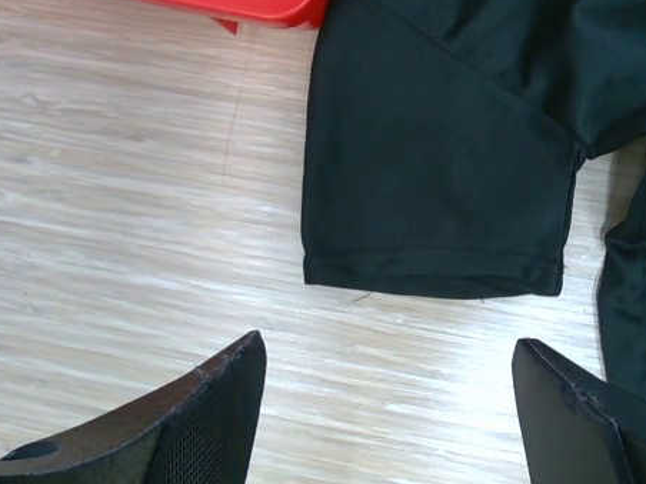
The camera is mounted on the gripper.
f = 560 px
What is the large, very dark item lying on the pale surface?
It looks like a piece of dark clothing, with what seems to be a short sleeve spread out.
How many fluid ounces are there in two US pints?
32 US fluid ounces
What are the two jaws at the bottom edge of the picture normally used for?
They are used to grasp and hold objects so they can be picked up or moved.
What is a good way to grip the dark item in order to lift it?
Pinch a fold and lift slowly.
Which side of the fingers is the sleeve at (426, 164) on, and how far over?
Seen from the wrist camera, the sleeve at (426, 164) is offset from the fingertips by 15 mm to the right.
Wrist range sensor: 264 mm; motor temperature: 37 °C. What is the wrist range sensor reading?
264 mm
